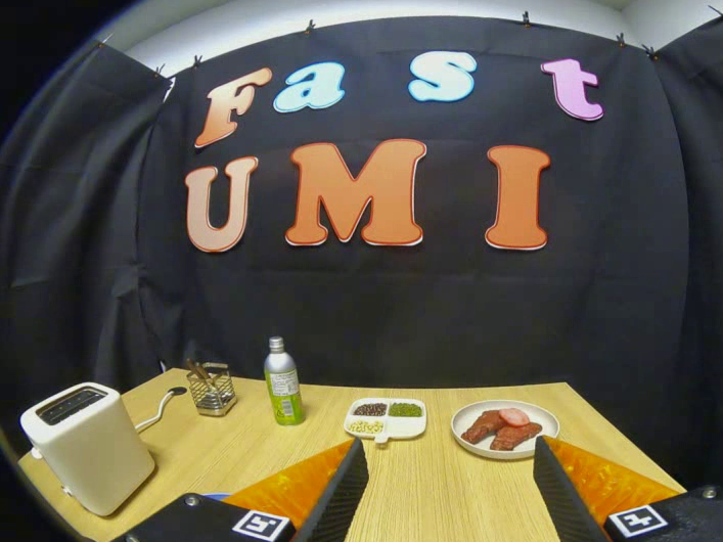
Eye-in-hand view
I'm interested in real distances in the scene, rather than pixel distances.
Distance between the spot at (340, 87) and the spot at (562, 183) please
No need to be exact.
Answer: Roughly 0.71 m.
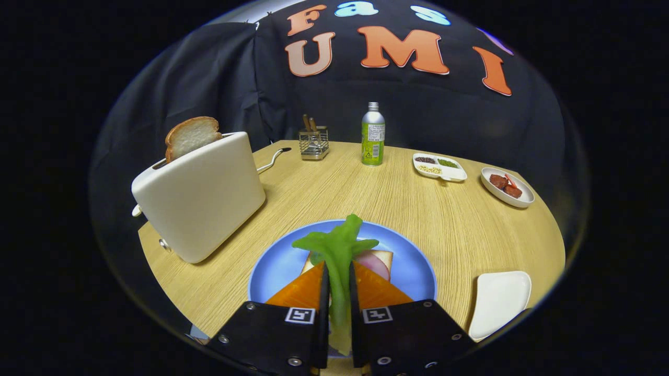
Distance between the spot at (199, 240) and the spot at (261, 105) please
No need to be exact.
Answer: Roughly 1.01 m.
